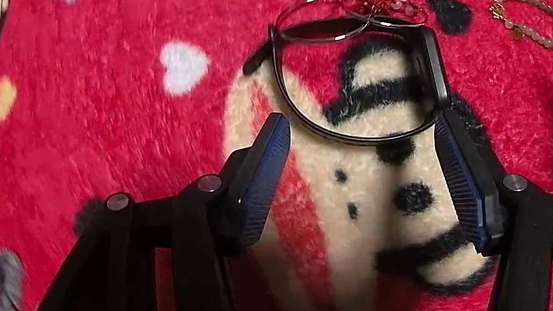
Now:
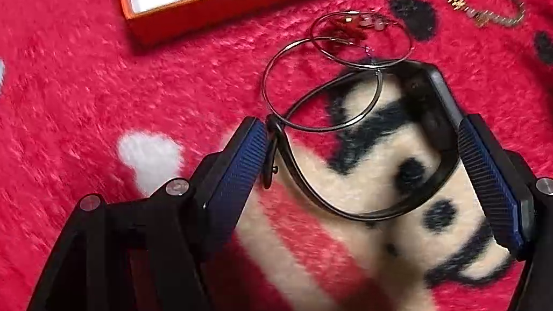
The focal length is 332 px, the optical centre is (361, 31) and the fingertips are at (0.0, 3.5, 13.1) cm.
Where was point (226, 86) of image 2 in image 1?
[262, 25]
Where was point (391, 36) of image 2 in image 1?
[415, 19]
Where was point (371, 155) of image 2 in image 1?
[365, 116]
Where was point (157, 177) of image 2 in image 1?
[182, 79]
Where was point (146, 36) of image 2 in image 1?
out of view
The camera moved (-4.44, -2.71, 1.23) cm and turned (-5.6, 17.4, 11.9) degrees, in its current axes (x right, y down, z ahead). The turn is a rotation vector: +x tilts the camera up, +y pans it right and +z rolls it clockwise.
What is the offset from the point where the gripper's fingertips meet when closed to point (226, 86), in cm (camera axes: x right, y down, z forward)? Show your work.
Match in image 1: (262, 25)
Lens distortion: small
Corrected for the turn = (262, 25) rotated by (5.6, -17.4, -11.9) degrees = (135, 24)
Shift in x = 135 - 226 = -91 px
Pixels from centre = 135 - 361 = -226 px
Depth = (focal length × move right - pixels from centre × move ahead) / shift = (332 × (-4.44) - (-226) × 1.23) / (-91) = (-1474.08 - (-277.98)) / (-91) = -1196.1 / (-91) = 13.1 cm
Right of the camera ≈ -5.7 cm
Down from the camera ≈ 2.3 cm
From the fingertips = (right, down, depth) - fingertips = (-5.7, 2.3, 13.1) - (0.0, 3.5, 13.1) = (-5.7, -1.2, 0.0) cm
Between the fingers? no
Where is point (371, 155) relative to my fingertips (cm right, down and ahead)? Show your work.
Match in image 1: (365, 116)
Lens distortion: small
Corrected for the turn = (365, 116) rotated by (5.6, -17.4, -11.9) degrees = (278, 92)
Shift in x = 278 - 371 = -93 px
Pixels from centre = 278 - 361 = -83 px
Depth = (focal length × move right - pixels from centre × move ahead) / shift = (332 × (-4.44) - (-83) × 1.23) / (-93) = (-1474.08 - (-102.09)) / (-93) = -1371.99 / (-93) = 14.8 cm
Right of the camera ≈ 0.5 cm
Down from the camera ≈ 5.8 cm
From the fingertips = (right, down, depth) - fingertips = (0.5, 5.8, 14.8) - (0.0, 3.5, 13.1) = (0.5, 2.3, 1.7) cm
Between the fingers? no
